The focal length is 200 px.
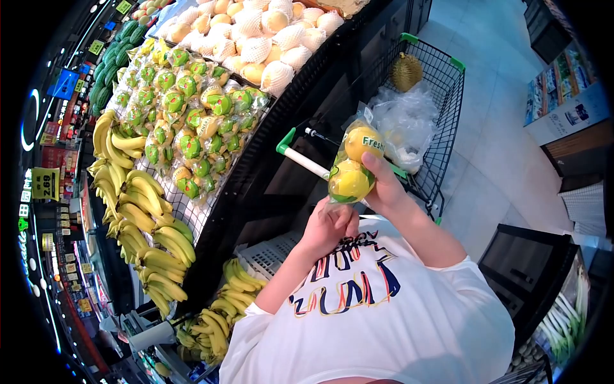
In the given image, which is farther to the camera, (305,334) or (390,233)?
(390,233)

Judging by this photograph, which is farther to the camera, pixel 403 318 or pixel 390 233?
pixel 390 233

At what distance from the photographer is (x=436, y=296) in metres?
0.200

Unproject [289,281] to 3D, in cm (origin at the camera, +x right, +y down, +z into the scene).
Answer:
(-5.6, 17.1, 35.3)

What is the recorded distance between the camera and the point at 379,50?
0.935 metres

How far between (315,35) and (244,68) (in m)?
0.263

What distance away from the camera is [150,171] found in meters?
0.599

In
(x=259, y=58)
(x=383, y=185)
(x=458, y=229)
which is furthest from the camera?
(x=458, y=229)

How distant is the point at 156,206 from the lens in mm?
509

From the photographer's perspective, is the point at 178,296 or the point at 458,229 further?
the point at 458,229

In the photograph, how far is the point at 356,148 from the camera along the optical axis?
0.273 metres

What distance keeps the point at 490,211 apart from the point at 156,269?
2.200 metres

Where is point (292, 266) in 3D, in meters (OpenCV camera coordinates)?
(-0.049, 0.138, 0.356)

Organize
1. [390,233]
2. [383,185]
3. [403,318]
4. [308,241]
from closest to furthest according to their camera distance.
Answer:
[403,318], [383,185], [308,241], [390,233]

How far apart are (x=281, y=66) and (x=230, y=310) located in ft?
3.418

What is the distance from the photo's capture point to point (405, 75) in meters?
0.795

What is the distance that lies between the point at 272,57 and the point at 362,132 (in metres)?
0.505

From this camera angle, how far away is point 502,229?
1.193 metres

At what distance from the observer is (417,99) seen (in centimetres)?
79.6

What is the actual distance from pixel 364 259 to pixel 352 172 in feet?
0.508

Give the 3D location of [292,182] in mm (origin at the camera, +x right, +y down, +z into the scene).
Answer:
(-129, -56, 984)

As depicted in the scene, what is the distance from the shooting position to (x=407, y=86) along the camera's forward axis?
838 millimetres

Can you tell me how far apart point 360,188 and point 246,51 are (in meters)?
0.564
